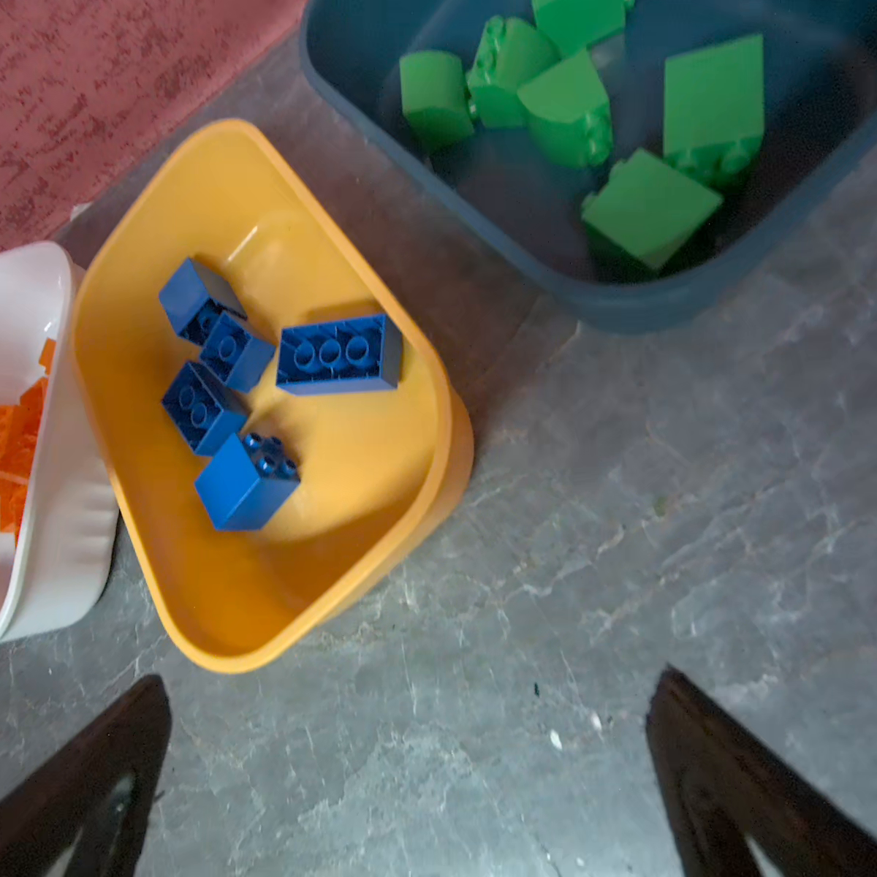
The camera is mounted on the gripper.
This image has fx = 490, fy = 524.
**Were the green lego at pixel (715, 107) dragged directly away from the gripper, would it drift left or right in this view?**
right

**If the gripper's lateral error is its position minus the green lego at pixel (715, 107)'s, with leftward positive in the camera view, is that error negative or positive?**
positive

